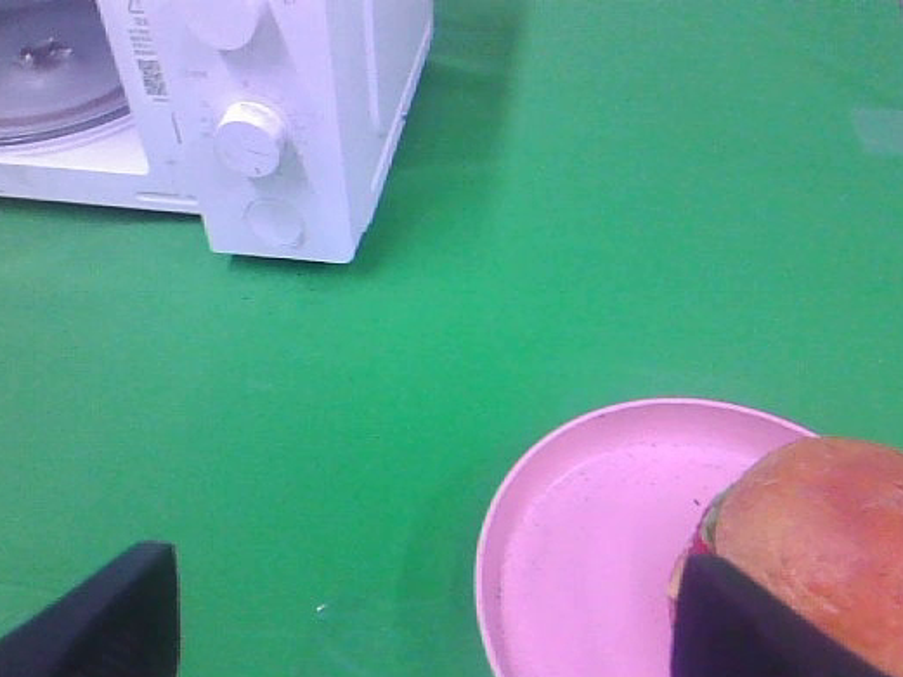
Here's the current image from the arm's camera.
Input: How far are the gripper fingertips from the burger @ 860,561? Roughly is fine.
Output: I'd put it at 244 millimeters.
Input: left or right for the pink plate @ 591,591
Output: Should be right.
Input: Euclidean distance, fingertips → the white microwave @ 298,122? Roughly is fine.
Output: I'd put it at 384 millimeters.
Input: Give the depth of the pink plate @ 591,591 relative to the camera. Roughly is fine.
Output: It's roughly 406 millimeters from the lens.
